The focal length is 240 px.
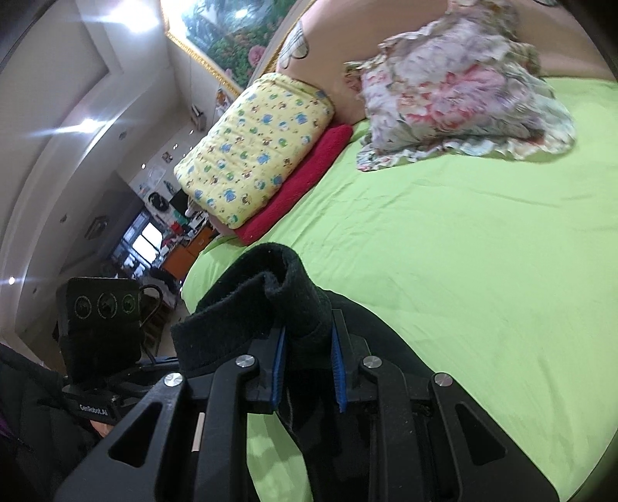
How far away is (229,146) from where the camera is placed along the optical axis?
0.634 meters

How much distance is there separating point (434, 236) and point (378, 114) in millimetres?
318

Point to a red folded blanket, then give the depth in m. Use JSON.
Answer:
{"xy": [301, 181], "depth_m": 0.630}

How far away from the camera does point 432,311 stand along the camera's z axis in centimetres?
20.2

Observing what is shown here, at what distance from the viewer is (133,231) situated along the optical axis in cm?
396.8

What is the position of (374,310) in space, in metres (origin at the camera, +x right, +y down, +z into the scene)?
(0.076, 0.064, 0.258)

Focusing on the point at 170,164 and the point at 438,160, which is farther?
the point at 170,164

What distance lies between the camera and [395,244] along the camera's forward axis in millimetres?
294

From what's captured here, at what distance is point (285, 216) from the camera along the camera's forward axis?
0.631 metres

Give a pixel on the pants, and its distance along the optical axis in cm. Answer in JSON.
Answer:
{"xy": [270, 293], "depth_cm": 10.1}

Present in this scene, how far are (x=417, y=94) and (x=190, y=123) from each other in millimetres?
3219

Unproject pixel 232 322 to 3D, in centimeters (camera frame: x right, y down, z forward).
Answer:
(-3.6, 3.3, 10.8)

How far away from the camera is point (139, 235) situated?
403.6cm

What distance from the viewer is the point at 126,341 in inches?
6.09

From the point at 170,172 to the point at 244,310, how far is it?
10.696 ft

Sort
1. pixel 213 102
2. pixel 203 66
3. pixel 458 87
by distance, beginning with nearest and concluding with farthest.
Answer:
pixel 458 87 → pixel 203 66 → pixel 213 102

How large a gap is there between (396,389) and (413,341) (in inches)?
6.32

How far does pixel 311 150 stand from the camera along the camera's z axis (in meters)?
0.676

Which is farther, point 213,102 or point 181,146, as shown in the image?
point 181,146

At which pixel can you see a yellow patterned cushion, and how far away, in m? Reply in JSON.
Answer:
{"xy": [254, 146], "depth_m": 0.627}
